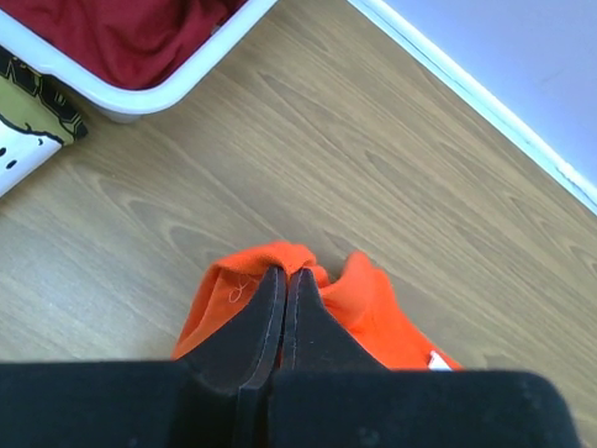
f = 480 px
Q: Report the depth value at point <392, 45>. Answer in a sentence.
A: The depth of point <392, 45> is 51.0 cm.
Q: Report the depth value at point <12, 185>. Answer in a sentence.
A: The depth of point <12, 185> is 32.6 cm.
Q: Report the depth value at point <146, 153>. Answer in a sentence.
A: The depth of point <146, 153> is 38.1 cm.
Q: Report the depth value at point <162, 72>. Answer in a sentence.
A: The depth of point <162, 72> is 32.4 cm.
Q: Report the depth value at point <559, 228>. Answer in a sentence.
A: The depth of point <559, 228> is 52.4 cm.
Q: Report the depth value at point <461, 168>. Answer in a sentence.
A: The depth of point <461, 168> is 49.6 cm.
